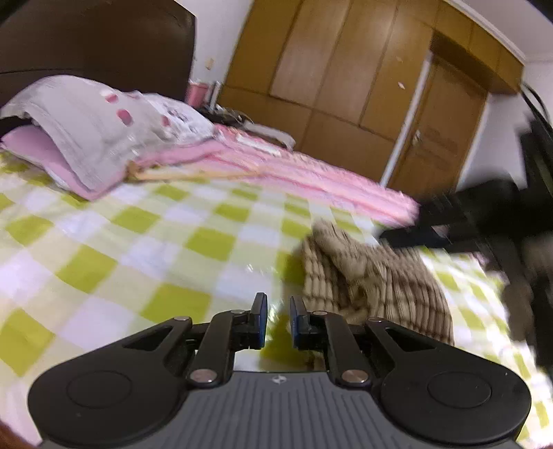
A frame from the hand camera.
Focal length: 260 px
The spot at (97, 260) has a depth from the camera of 0.228 metres.
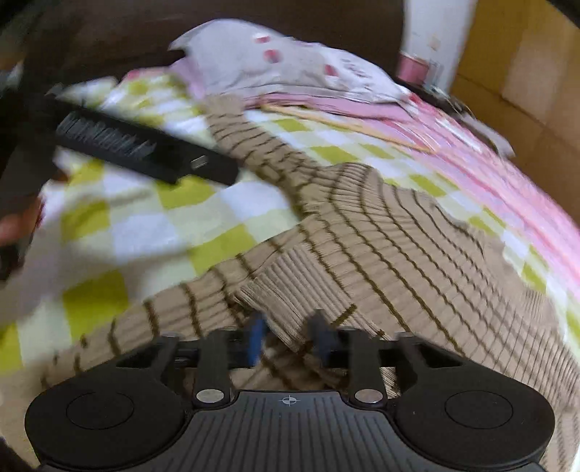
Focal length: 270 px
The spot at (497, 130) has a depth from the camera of 1.450 metres.
